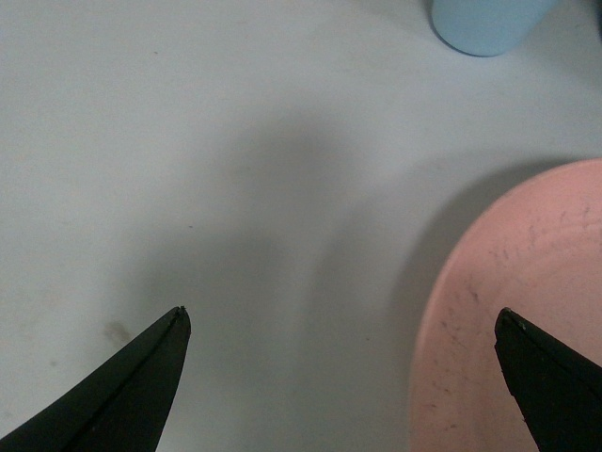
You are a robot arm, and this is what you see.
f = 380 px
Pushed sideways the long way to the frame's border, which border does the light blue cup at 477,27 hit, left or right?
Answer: left
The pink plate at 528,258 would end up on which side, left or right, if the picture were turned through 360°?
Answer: right
